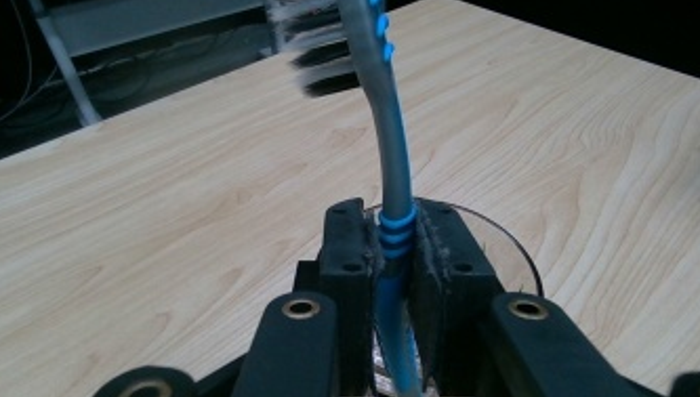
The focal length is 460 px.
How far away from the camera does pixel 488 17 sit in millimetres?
566

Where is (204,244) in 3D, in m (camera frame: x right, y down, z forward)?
(-0.097, 0.031, 0.303)

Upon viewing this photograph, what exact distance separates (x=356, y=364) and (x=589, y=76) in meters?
0.47

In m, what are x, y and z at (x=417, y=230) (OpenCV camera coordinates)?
(0.014, 0.007, 0.097)

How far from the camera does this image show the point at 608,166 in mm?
352

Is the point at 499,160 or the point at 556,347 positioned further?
the point at 499,160

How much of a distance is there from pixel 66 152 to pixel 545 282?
385mm

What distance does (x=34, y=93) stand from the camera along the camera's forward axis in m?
1.64

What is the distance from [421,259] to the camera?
0.09 metres

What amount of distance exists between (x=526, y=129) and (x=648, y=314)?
0.605 feet

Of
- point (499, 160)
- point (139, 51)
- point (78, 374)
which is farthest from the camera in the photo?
point (139, 51)

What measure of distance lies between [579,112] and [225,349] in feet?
1.17

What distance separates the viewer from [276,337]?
0.213 feet

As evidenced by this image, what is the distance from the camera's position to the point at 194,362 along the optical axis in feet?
0.79

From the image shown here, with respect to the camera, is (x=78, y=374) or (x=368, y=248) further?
(x=78, y=374)

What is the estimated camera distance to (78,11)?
135.7cm

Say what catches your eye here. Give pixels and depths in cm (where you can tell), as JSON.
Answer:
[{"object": "tumbler", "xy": [516, 261]}, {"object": "toothbrush", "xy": [392, 150], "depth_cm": 9.2}]

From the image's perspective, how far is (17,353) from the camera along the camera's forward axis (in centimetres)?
24.5
